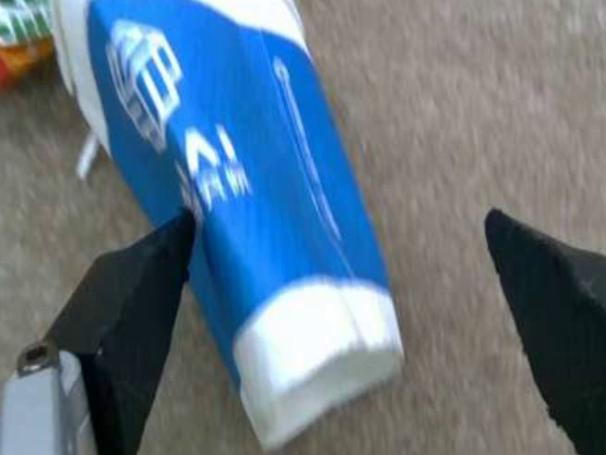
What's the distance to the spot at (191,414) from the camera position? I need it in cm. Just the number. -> 15.7
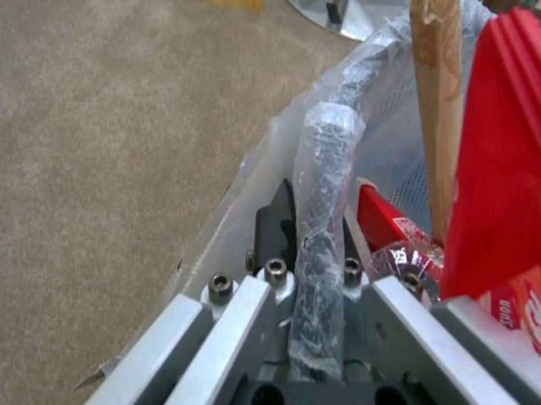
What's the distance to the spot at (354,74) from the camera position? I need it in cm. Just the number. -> 12.5
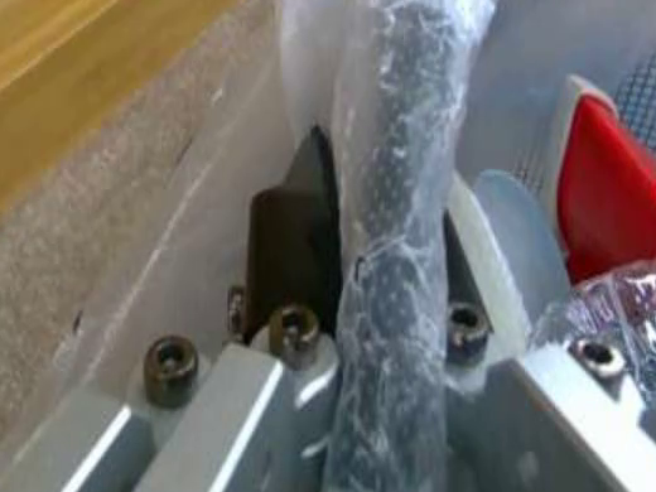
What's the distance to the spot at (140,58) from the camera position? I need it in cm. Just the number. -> 52.6
